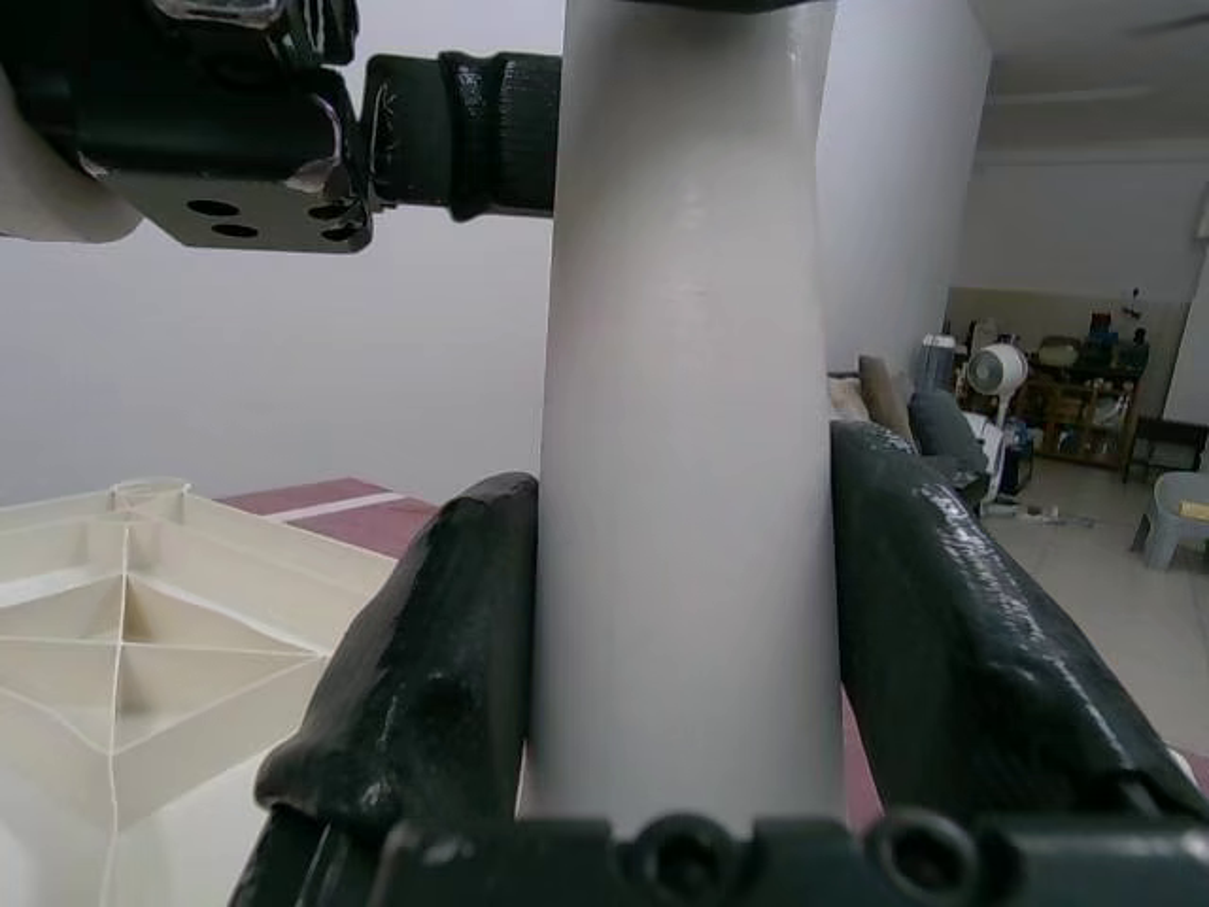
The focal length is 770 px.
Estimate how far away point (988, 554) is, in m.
0.069
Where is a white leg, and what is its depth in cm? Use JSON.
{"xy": [690, 684], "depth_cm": 7.8}
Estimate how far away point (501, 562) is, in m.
0.079
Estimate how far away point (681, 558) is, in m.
0.079
